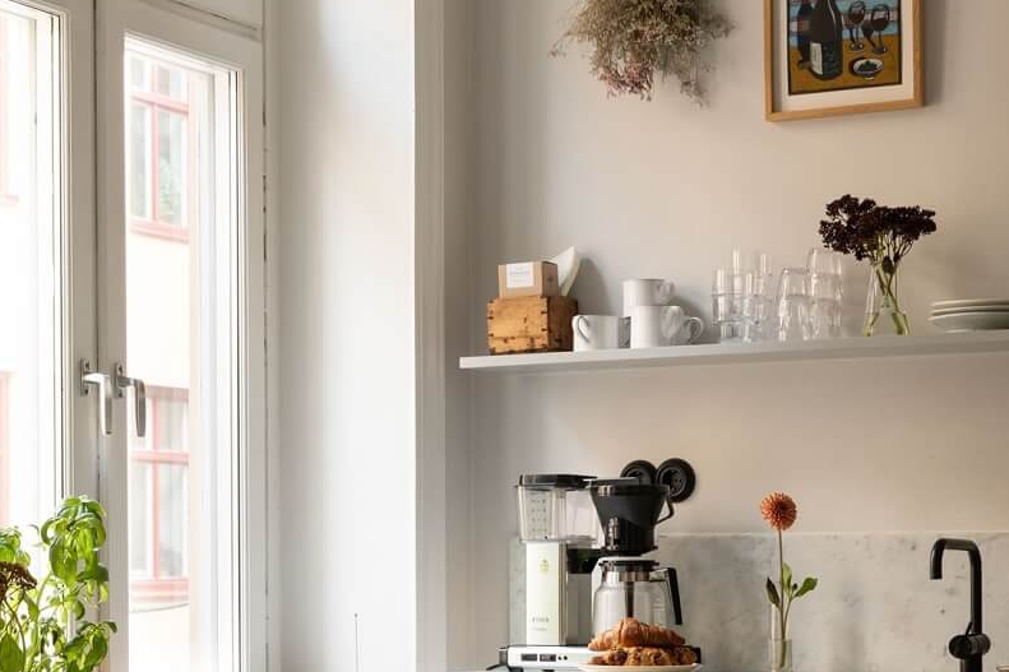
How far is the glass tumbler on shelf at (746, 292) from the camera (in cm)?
393.4
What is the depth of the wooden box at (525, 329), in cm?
407.8
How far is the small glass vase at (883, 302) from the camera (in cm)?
383.6
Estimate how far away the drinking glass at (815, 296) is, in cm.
386.1
